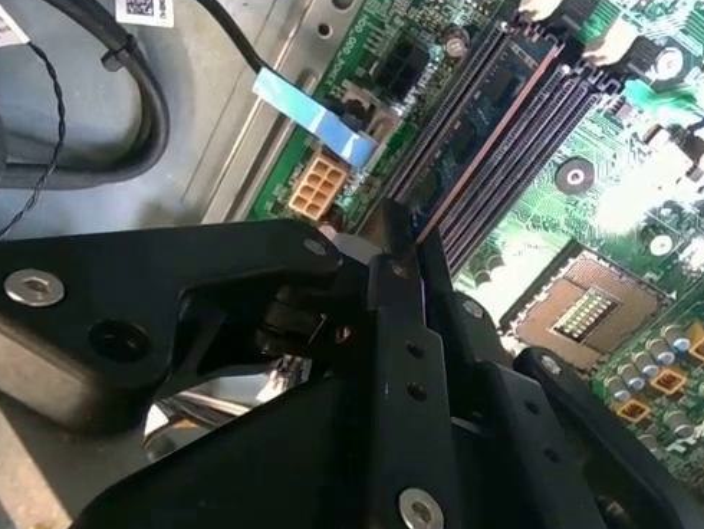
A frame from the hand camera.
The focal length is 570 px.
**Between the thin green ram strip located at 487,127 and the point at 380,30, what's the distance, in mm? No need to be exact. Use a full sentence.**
The distance separating the thin green ram strip located at 487,127 and the point at 380,30 is roughly 39 mm.

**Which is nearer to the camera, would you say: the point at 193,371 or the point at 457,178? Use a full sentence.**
From the camera's viewpoint, the closer of the point at 193,371 and the point at 457,178 is the point at 193,371.

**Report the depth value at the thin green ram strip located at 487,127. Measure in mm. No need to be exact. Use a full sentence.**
In camera coordinates, the thin green ram strip located at 487,127 has a depth of 156 mm.

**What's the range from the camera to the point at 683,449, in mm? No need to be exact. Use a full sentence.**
Relative to the camera, the point at 683,449 sits at a depth of 231 mm.

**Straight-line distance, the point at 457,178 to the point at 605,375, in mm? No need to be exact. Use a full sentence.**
From the point at 457,178 to the point at 605,375 it is 105 mm.

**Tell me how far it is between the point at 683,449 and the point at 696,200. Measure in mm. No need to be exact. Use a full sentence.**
The segment joining the point at 683,449 and the point at 696,200 has a length of 119 mm.

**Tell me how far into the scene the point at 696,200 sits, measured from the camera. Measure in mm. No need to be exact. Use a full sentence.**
The depth of the point at 696,200 is 171 mm.

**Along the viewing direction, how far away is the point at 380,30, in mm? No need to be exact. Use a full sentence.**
The camera depth at the point at 380,30 is 149 mm.

